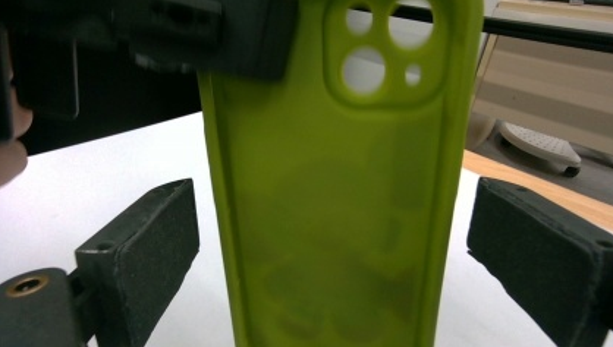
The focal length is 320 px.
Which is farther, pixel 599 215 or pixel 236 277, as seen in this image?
pixel 599 215

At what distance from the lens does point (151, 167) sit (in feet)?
1.186

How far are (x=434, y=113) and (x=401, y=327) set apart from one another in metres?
0.080

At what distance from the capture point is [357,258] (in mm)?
95

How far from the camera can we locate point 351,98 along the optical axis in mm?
80

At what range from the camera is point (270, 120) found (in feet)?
0.275

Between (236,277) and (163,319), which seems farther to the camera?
(163,319)

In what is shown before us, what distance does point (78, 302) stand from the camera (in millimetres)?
68

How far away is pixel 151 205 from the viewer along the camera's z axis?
9.1 centimetres

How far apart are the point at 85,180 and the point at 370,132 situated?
0.358m

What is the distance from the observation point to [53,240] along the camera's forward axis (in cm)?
26.4

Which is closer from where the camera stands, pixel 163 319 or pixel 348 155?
pixel 348 155

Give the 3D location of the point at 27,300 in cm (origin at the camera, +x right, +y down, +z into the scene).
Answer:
(-5.7, 2.6, 6.4)

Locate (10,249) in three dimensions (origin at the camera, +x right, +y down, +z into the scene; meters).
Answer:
(-0.239, 0.062, 0.255)

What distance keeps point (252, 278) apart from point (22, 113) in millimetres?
93

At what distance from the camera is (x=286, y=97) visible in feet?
0.266

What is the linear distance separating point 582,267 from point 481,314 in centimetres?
18.7

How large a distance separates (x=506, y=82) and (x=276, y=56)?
1.451m

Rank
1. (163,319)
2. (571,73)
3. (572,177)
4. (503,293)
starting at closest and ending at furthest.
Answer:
(163,319)
(503,293)
(571,73)
(572,177)

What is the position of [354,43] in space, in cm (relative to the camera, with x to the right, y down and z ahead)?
(1.3, -3.5, 8.6)

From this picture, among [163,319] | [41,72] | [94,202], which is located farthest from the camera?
[94,202]

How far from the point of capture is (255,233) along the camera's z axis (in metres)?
0.113

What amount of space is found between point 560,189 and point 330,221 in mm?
451
